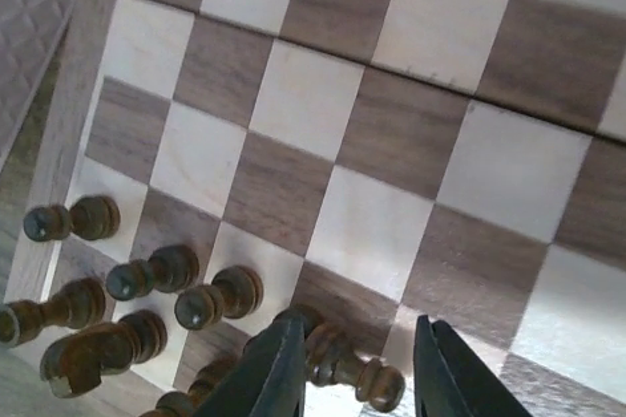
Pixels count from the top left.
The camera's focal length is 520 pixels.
In the camera picture, the vertical way to aim at the square checkered wooden board at (294, 124) is up.
The Euclidean distance from the gripper fingertips to the dark pawn at (170, 270) is 8.4 centimetres.
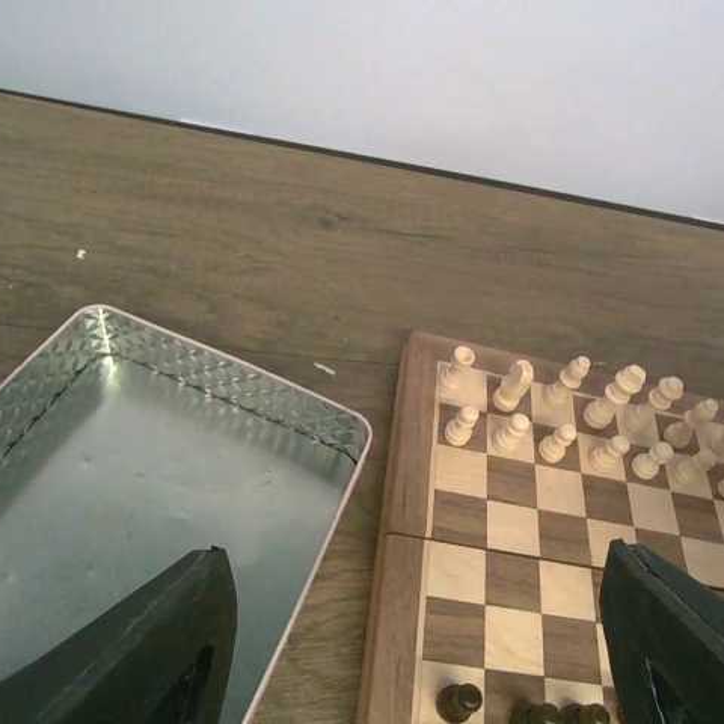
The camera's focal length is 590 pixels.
In the camera picture, the vertical way to aim at the dark pawn at (459, 700) is down.
The Euclidean distance from the gripper fingertips to the board at (492, 546) is 23.5 centimetres.
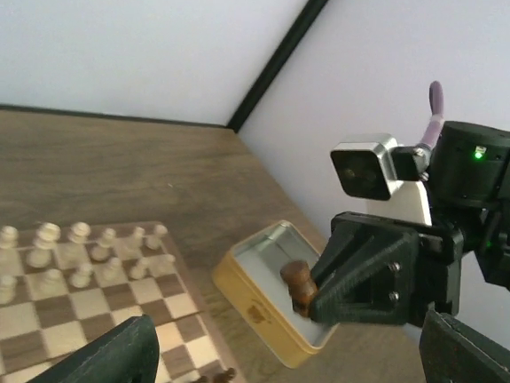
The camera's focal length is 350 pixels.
The Euclidean distance from the gripper fingertips to the board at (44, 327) is 31.4 centimetres.
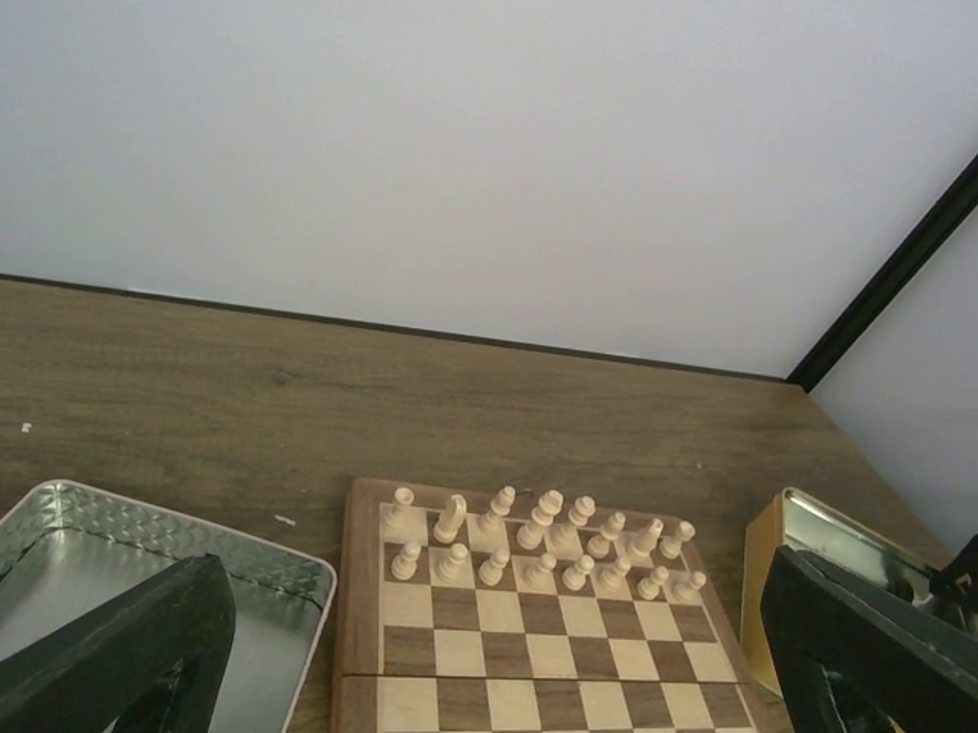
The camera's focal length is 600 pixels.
The Euclidean distance from the gripper fingertips to the board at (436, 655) is 30.0 centimetres.
